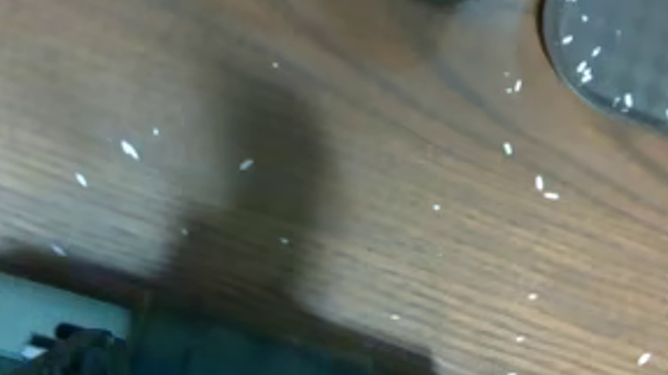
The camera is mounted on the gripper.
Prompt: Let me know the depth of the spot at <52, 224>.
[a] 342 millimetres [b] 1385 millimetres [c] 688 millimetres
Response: a

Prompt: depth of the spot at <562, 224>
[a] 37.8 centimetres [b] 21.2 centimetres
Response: a

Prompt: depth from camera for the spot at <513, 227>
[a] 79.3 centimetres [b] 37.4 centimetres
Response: b

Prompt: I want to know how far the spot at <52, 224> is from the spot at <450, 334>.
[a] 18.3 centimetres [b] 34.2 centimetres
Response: a

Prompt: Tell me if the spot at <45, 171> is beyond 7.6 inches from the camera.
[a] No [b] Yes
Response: b

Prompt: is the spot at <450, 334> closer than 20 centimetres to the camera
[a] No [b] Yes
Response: a

